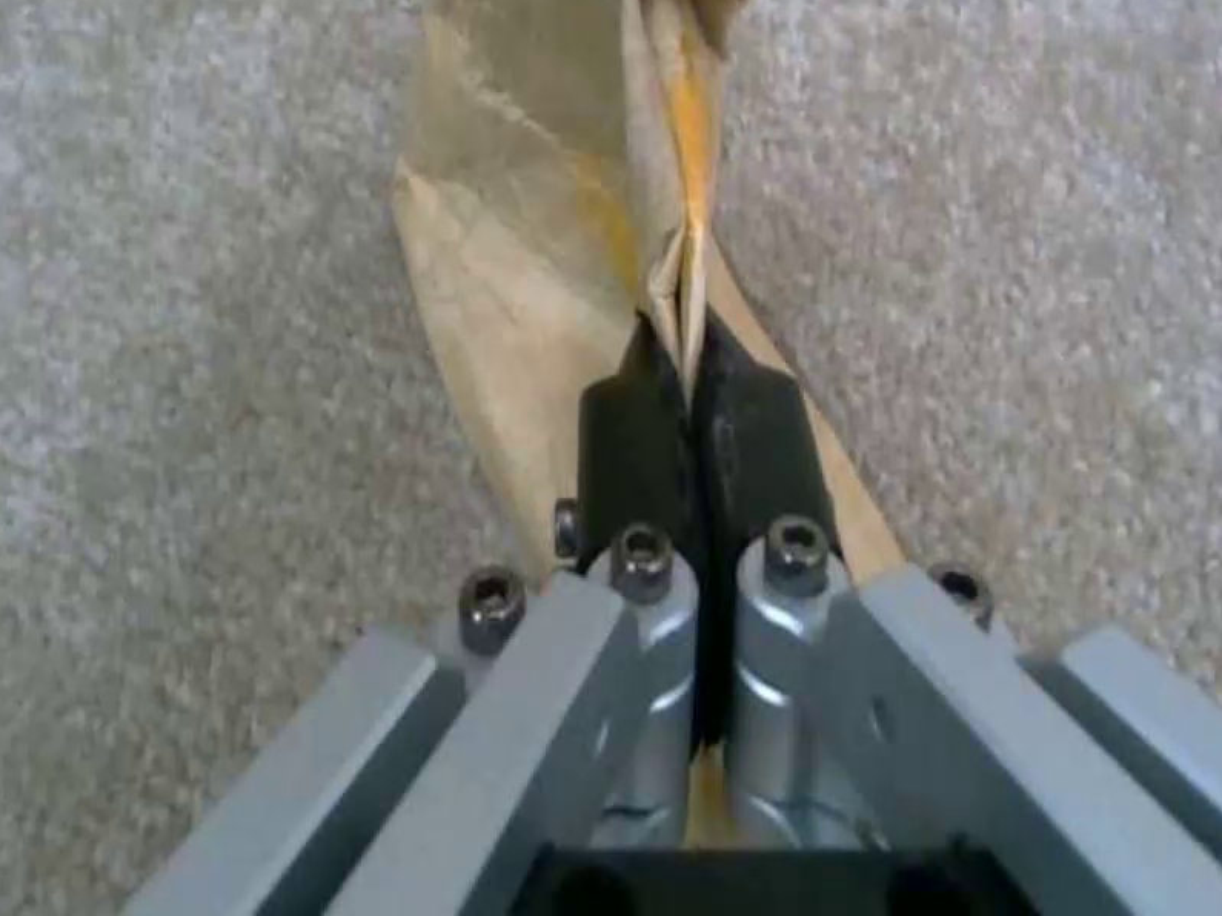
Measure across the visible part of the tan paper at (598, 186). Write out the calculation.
Actual size ~ 5.8 cm
Opposite edges: (395, 194), (711, 183)
Size in the image = sqrt((711 - 395)**2 + (194 - 183)**2) = 316 px
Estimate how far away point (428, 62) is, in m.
0.129
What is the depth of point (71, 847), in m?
0.109
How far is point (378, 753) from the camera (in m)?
0.071
